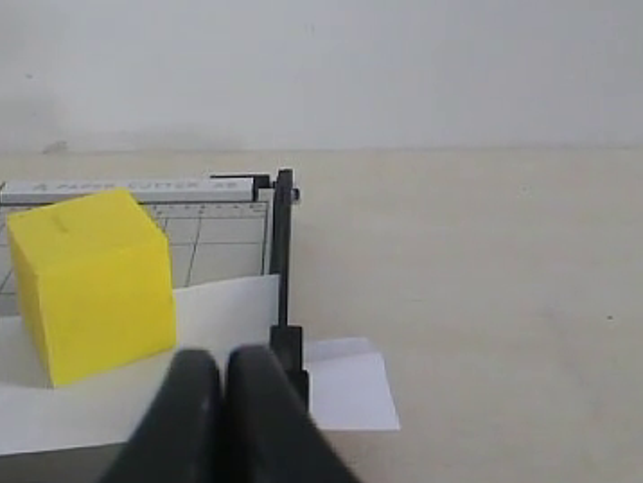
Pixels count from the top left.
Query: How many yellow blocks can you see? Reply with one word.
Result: One
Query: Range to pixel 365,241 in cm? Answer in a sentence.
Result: It's roughly 58.1 centimeters from the lens.
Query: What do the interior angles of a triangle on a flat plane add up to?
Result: 180 degrees
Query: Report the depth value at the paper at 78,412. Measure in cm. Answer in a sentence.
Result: That's 38.1 centimeters.
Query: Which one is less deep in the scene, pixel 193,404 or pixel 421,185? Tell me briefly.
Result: Pixel 193,404, it seems.
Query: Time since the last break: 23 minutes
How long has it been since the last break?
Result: 23 minutes
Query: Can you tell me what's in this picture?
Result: A yellow cube sits on white paper on a paper cutter, which rests on a pale surface in front of a light wall, with dark gripper fingers at the bottom.
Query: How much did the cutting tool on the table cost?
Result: I can't tell its price from the photo.
